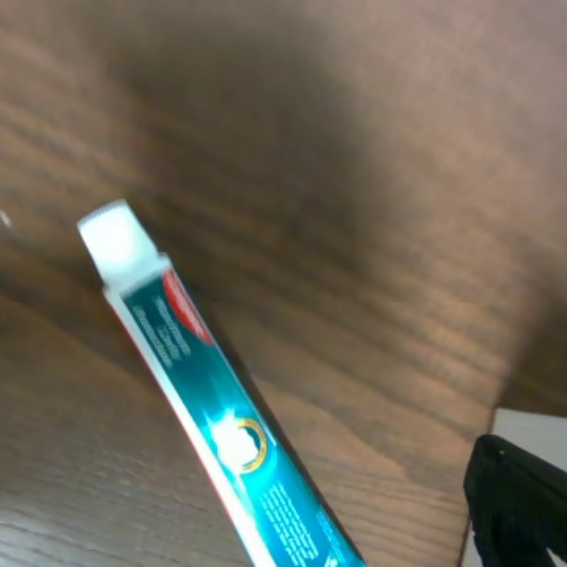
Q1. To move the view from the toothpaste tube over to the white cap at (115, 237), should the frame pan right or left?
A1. Left.

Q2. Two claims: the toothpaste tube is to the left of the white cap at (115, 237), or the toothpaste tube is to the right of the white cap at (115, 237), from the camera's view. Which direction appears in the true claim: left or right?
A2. Right.

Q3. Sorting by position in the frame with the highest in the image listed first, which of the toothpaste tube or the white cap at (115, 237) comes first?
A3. The white cap.

